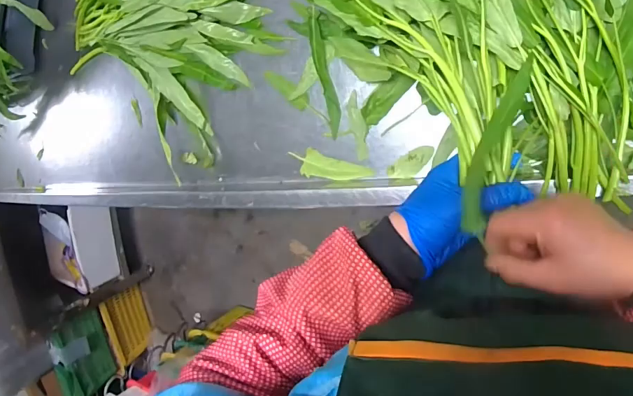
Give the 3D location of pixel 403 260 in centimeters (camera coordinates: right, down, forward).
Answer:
(6.9, 5.1, 33.8)

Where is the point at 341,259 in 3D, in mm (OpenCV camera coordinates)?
(18, 48, 335)

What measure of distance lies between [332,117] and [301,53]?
8.5 centimetres

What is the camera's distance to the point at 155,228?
197.3 centimetres

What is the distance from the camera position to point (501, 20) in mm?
344

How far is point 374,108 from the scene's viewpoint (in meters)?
0.472

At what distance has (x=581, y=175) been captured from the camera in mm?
358

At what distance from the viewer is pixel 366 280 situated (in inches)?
12.76

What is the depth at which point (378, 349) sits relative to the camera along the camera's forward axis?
0.229 metres

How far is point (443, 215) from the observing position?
328mm

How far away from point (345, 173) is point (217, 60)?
23.2 cm

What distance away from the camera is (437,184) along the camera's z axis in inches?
13.78

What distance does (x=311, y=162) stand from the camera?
52.2 centimetres

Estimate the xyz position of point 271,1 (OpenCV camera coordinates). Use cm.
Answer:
(-7.2, -23.9, 50.2)
